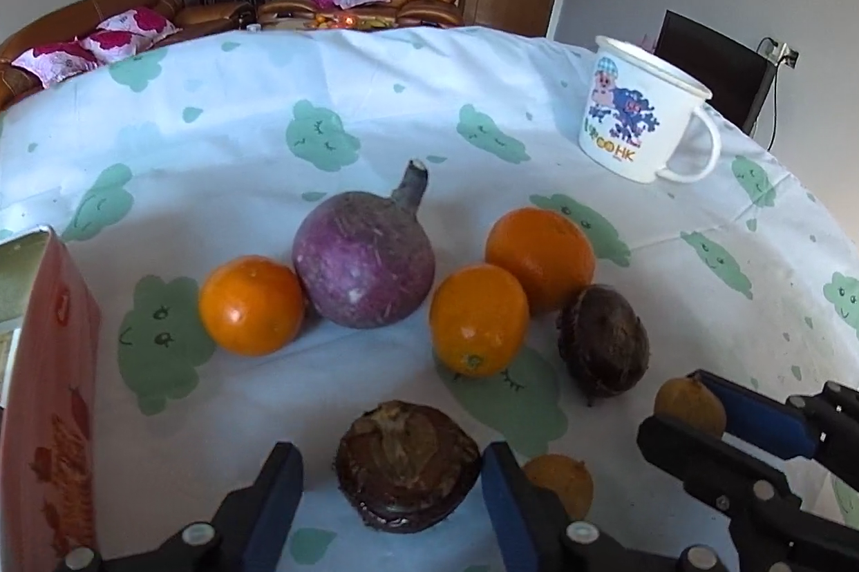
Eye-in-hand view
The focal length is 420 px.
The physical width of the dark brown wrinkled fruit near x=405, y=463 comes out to 3.7 centimeters.
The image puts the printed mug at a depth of 21.9 centimeters.
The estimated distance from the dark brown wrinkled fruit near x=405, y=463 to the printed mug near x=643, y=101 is 28.6 centimeters.
